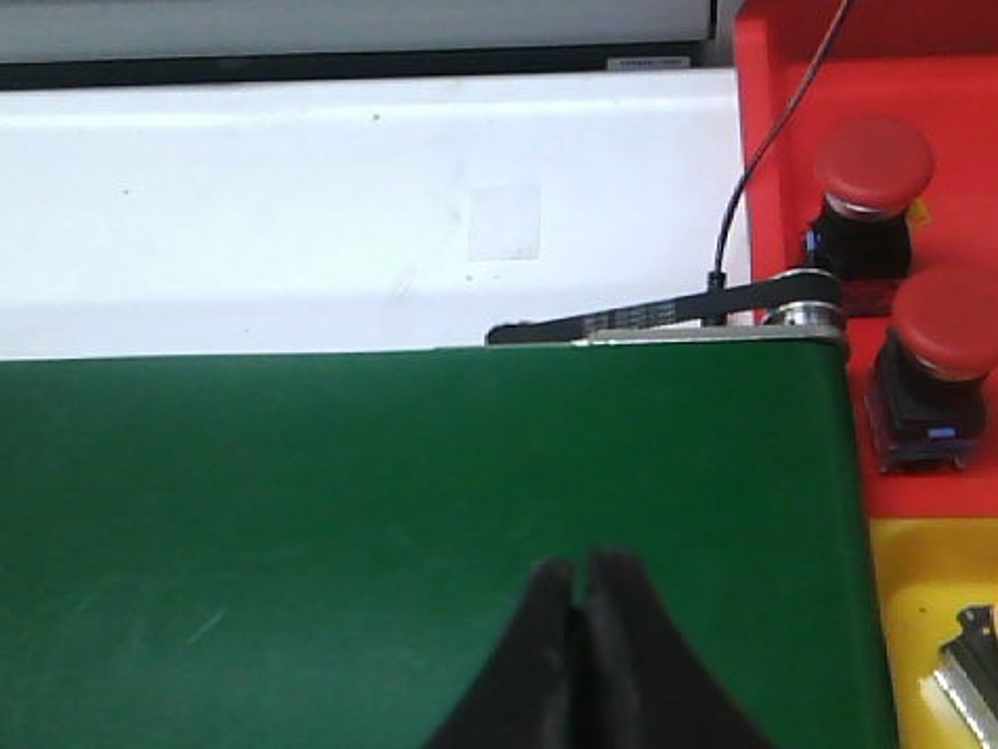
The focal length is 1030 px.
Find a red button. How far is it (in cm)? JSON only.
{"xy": [877, 160], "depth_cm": 33.7}
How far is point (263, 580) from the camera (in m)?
0.286
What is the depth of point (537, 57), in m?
0.487
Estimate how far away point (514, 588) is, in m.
0.279
